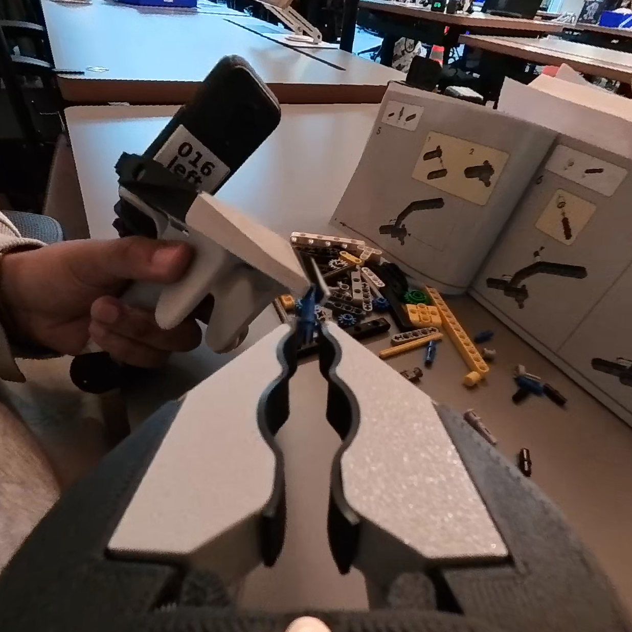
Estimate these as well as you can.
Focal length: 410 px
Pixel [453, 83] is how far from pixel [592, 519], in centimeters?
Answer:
141.7 centimeters
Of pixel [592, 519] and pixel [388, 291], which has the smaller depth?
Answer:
pixel [592, 519]
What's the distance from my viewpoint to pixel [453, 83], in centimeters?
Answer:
134.1 centimeters
